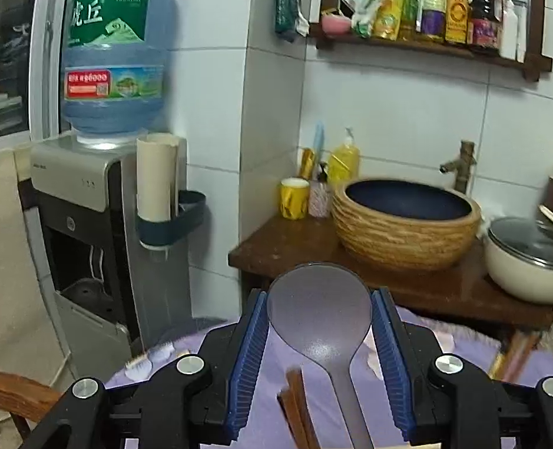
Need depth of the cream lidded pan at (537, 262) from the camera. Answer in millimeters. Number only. 601
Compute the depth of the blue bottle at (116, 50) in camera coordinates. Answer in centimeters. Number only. 64.9
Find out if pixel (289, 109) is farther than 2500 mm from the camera no
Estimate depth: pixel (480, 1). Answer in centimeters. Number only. 74.2
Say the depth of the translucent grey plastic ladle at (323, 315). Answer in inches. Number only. 4.7
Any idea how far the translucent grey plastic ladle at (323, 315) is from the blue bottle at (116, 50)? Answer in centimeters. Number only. 75.1
